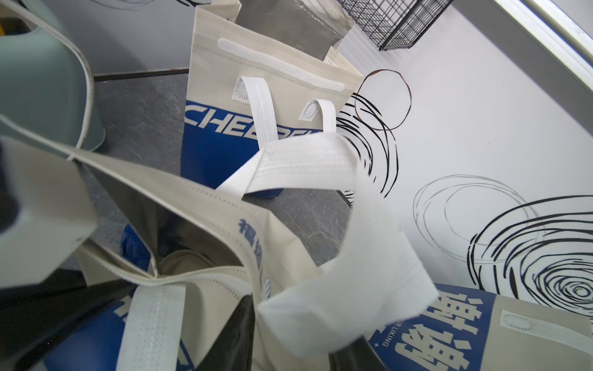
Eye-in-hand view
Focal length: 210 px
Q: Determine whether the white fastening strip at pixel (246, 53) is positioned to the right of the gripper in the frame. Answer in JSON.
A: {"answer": false}
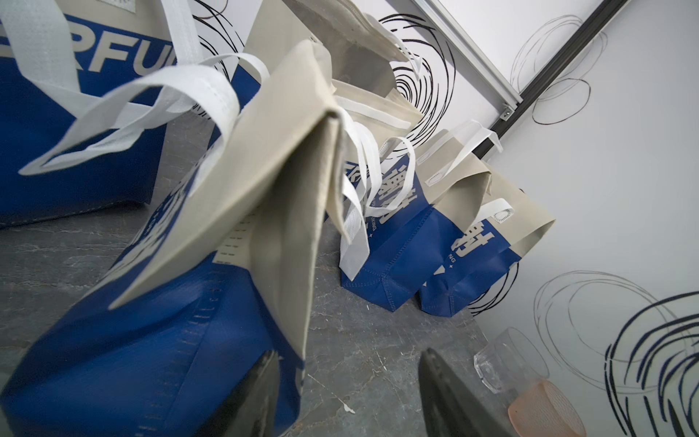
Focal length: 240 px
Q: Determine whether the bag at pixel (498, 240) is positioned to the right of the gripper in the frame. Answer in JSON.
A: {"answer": true}
